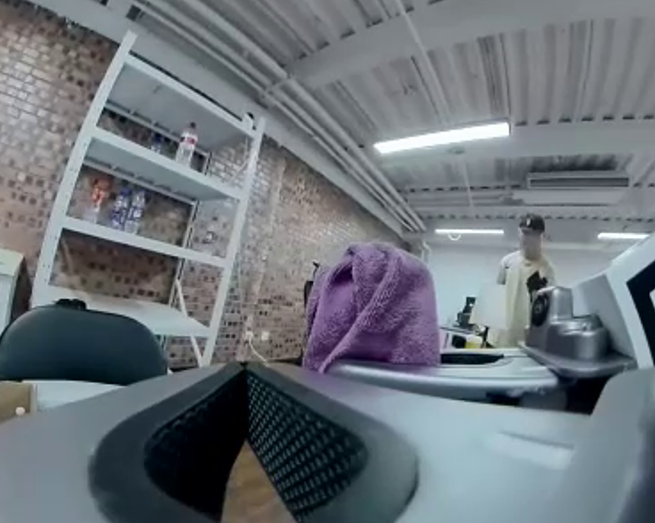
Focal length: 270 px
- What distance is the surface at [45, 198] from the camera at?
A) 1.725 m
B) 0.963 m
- B)
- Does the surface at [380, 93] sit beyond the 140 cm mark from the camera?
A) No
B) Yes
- B)
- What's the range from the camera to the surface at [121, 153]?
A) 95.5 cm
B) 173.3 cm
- A)
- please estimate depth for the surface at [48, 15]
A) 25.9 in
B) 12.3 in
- A)
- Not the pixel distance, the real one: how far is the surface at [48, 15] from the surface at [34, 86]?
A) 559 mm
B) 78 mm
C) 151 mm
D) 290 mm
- A)
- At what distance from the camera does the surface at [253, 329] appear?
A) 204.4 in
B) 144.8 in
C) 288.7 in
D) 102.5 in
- D)
